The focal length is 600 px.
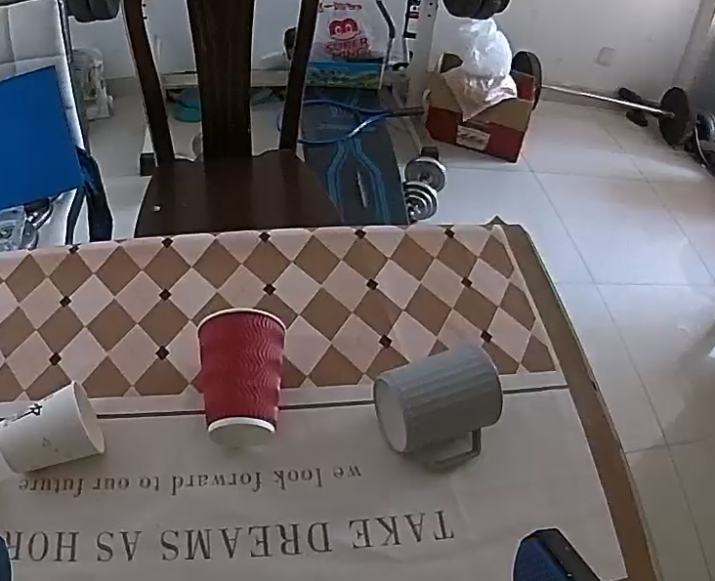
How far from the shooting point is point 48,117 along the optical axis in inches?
46.12

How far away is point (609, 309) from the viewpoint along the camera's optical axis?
182.7 cm

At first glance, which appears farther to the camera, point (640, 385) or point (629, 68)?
point (629, 68)

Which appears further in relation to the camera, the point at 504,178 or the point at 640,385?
the point at 504,178

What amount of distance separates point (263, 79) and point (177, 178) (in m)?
1.026

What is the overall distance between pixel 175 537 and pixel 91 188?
1.069 meters

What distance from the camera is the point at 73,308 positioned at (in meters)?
0.656

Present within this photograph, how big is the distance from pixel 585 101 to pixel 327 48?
1.487 metres

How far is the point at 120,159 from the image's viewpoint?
2112 mm

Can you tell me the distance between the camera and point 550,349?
0.702m

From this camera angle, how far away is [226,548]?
1.616 ft

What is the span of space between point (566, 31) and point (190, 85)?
171.2 cm

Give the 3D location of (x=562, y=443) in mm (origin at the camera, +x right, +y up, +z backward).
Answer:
(225, -158, -612)

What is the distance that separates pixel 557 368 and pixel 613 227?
1670 mm

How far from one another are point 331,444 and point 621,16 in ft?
9.024

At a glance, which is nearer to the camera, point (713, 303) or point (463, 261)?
point (463, 261)

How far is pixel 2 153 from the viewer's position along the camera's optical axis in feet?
3.712

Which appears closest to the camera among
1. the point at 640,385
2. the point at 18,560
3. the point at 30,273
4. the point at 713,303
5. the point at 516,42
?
the point at 18,560

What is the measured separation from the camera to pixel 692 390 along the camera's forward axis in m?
1.649

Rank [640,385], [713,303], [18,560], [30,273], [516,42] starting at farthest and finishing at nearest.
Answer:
[516,42] → [713,303] → [640,385] → [30,273] → [18,560]

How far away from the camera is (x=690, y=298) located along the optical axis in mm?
1938

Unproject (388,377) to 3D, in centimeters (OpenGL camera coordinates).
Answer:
(2.9, -7.9, -55.3)

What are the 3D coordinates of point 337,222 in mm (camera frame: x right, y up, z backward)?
(-42, 151, -1328)
